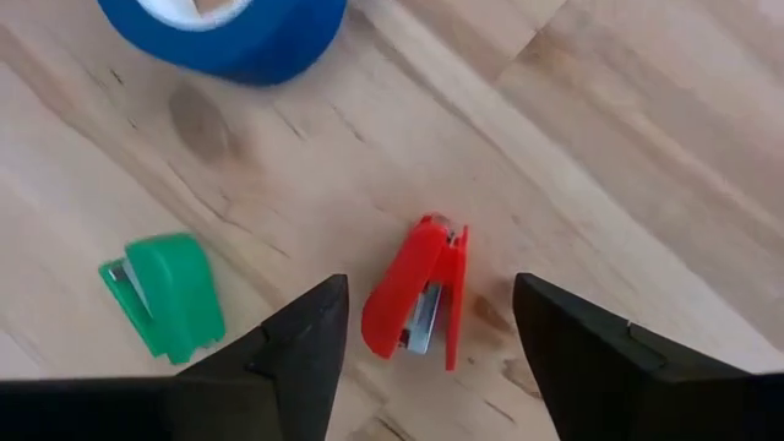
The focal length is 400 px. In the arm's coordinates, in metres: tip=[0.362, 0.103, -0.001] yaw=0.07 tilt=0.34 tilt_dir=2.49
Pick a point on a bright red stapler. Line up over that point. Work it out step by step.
Bright red stapler: at (417, 292)
Where the gripper would land: (438, 288)
Gap right in the image: about -0.004 m
Gap up in the image: about 0.000 m
Image right, in the arm's axes = (cos(yaw), sin(yaw)) = (cos(0.07), sin(0.07)) = (0.998, 0.070)
Image up, in the arm's axes = (-sin(yaw), cos(yaw)) = (-0.070, 0.998)
Move = gap right * image right + gap up * image up = -0.004 * (0.998, 0.070) + 0.000 * (-0.070, 0.998) = (-0.004, 0.000) m
Goal = tip + move = (0.362, 0.103) + (-0.004, 0.000) = (0.358, 0.103) m
Distance to move = sqrt((-0.004)^2 + 0.000^2) = 0.004 m
Lined up already (within 0.02 m)? 0.004 < 0.02, so yes
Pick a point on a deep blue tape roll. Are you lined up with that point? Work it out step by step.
Deep blue tape roll: at (245, 30)
Where the gripper would land: (438, 288)
Gap right in the image: about -0.044 m
Gap up in the image: about 0.064 m
Image right, in the arm's axes = (cos(yaw), sin(yaw)) = (cos(0.07), sin(0.07)) = (0.998, 0.070)
Image up, in the arm's axes = (-sin(yaw), cos(yaw)) = (-0.070, 0.998)
Move = gap right * image right + gap up * image up = -0.044 * (0.998, 0.070) + 0.064 * (-0.070, 0.998) = (-0.048, 0.061) m
Goal = tip + move = (0.362, 0.103) + (-0.048, 0.061) = (0.314, 0.164) m
Distance to move = sqrt((-0.048)^2 + 0.061^2) = 0.078 m
Lined up (within 0.02 m)? 0.078 >= 0.02, so no
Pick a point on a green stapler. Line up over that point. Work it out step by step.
Green stapler: at (165, 294)
Where the gripper would land: (438, 288)
Gap right in the image: about -0.078 m
Gap up in the image: about -0.005 m
Image right, in the arm's axes = (cos(yaw), sin(yaw)) = (cos(0.07), sin(0.07)) = (0.998, 0.070)
Image up, in the arm's axes = (-sin(yaw), cos(yaw)) = (-0.070, 0.998)
Move = gap right * image right + gap up * image up = -0.078 * (0.998, 0.070) + (-0.005) * (-0.070, 0.998) = (-0.077, -0.010) m
Goal = tip + move = (0.362, 0.103) + (-0.077, -0.010) = (0.285, 0.093) m
Distance to move = sqrt((-0.077)^2 + (-0.010)^2) = 0.078 m
Lined up already (within 0.02 m)? 0.078 >= 0.02, so no
